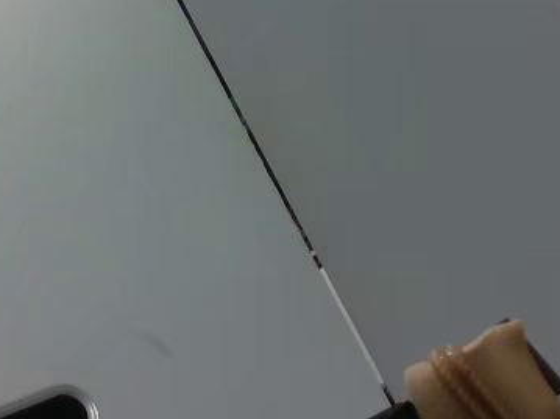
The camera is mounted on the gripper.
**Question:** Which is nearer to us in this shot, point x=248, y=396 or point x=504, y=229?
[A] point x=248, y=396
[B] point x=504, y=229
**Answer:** B

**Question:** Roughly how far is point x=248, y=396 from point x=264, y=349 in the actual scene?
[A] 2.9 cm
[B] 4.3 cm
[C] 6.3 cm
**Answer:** B

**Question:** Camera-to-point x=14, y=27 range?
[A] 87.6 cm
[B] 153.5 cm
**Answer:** A

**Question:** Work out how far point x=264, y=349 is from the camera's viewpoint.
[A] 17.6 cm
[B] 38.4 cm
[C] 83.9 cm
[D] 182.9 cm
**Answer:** C

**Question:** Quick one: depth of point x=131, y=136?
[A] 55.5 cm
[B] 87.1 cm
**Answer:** B

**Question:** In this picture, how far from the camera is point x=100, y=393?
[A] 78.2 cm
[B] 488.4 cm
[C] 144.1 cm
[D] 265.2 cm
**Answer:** A

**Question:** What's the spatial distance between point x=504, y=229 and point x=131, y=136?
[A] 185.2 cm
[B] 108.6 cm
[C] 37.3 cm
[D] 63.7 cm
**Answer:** C

